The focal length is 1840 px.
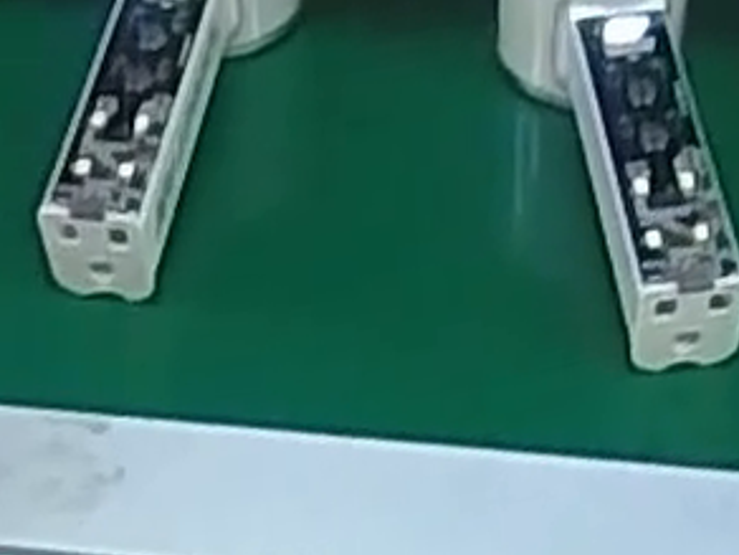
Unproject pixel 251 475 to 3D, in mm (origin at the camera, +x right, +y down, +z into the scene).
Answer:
(-27, 45, 421)

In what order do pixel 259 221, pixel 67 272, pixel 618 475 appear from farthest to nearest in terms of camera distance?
pixel 259 221
pixel 67 272
pixel 618 475

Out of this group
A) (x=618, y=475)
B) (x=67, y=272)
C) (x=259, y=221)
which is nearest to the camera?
(x=618, y=475)

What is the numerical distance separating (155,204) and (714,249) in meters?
0.14

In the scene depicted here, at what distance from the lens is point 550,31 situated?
493 millimetres

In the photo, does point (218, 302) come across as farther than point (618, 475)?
Yes

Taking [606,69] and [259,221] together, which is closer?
[606,69]

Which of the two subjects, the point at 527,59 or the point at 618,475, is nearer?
the point at 618,475

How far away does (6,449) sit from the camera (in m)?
0.43

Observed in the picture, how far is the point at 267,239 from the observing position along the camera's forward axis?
0.64 m

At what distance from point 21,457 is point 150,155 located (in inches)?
3.24

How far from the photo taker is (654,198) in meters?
0.44

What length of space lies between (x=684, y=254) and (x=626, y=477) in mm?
56

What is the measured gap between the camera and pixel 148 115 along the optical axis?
18.32 inches

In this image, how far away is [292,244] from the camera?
627mm

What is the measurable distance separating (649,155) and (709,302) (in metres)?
0.04

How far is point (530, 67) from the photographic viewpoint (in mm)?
504

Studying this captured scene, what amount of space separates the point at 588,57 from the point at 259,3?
0.10 m

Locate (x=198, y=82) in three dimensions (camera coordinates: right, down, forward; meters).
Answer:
(-0.046, -0.052, 0.490)

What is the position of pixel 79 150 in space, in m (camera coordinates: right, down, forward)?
(-0.073, -0.032, 0.462)

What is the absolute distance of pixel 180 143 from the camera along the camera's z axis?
1.568 ft

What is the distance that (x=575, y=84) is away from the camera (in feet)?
1.64

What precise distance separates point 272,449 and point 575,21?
144mm
